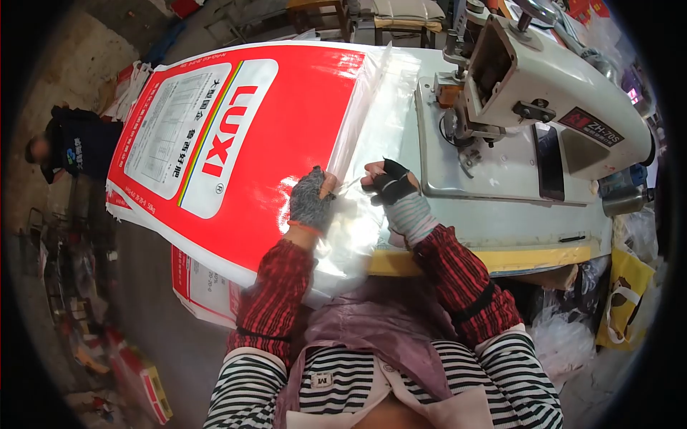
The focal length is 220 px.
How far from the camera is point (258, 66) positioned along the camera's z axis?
0.437m

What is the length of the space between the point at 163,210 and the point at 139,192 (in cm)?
17.4

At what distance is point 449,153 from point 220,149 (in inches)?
18.25

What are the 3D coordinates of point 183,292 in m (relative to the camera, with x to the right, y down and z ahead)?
(-0.869, 0.476, 0.936)

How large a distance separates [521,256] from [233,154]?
2.115 feet

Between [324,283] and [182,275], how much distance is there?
3.340 feet

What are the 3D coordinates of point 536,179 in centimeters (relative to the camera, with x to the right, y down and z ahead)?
(38.6, -5.4, 29.5)

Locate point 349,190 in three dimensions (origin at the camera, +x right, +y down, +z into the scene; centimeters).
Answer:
(2.1, -3.1, 40.5)

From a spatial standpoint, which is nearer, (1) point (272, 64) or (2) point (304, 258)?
(2) point (304, 258)

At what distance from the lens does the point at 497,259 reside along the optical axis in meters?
0.340

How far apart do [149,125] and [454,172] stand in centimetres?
93.2

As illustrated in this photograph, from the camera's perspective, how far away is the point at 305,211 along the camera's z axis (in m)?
0.334

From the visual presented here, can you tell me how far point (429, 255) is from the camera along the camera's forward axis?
289 millimetres

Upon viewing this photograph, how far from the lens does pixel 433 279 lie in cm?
28.9

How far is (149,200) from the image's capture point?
0.443 m

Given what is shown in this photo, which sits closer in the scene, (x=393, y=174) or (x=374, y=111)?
(x=393, y=174)

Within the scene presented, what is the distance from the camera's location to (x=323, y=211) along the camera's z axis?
13.54 inches

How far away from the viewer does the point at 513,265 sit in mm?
330

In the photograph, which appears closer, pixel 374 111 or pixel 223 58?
pixel 374 111

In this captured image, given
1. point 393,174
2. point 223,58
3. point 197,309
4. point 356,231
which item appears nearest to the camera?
point 393,174

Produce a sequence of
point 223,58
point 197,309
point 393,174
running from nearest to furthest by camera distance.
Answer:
point 393,174 → point 223,58 → point 197,309

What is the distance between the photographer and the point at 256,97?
425mm

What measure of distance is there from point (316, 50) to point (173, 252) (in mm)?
1205
